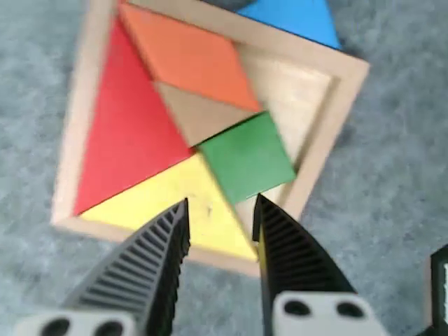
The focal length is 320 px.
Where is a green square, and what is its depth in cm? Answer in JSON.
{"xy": [248, 157], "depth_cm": 14.4}
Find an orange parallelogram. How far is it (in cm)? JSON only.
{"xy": [190, 59], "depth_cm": 12.6}
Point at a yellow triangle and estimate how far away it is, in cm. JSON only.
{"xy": [200, 198], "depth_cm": 15.2}
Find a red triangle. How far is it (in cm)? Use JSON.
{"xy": [122, 134], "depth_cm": 14.1}
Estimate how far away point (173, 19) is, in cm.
12.1
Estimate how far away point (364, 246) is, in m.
0.164
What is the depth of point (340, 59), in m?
0.125
